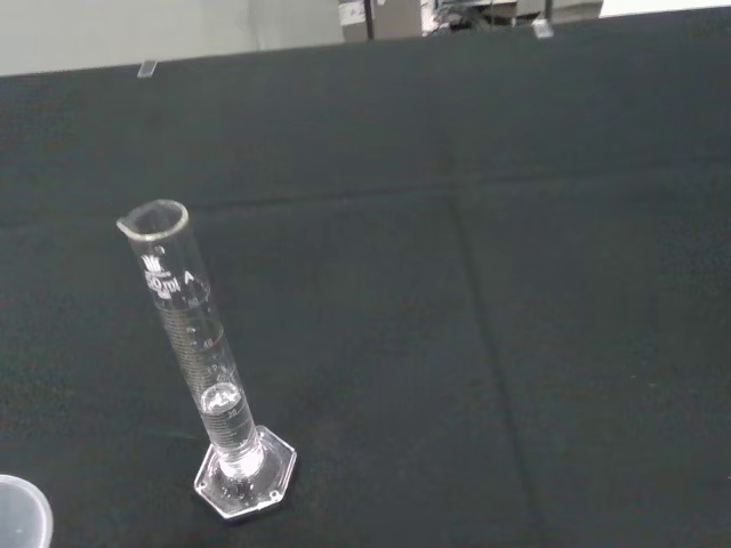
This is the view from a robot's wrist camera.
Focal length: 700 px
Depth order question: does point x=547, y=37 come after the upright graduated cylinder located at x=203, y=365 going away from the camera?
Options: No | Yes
Yes
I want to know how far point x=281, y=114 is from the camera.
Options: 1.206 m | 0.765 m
0.765 m
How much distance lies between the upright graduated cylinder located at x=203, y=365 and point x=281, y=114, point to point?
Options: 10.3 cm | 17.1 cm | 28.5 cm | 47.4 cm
47.4 cm
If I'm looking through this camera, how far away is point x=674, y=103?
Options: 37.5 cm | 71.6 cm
71.6 cm
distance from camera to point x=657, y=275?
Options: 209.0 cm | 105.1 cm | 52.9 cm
52.9 cm
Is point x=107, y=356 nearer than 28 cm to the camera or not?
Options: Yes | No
No
